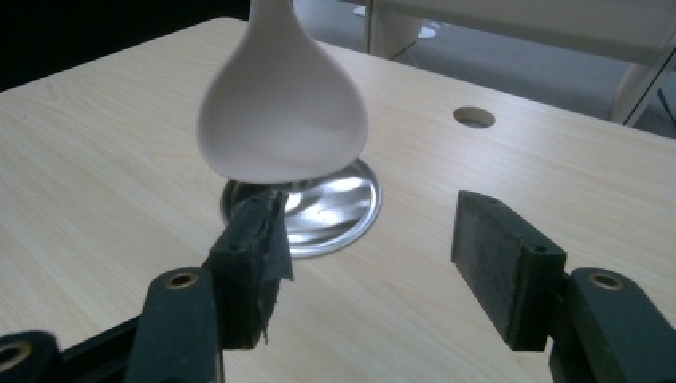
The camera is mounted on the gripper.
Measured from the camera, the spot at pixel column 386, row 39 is 1996 millimeters away.
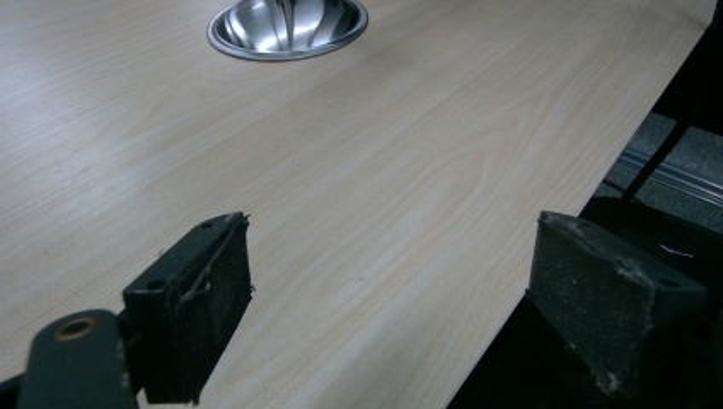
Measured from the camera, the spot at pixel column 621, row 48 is 311 millimeters away.
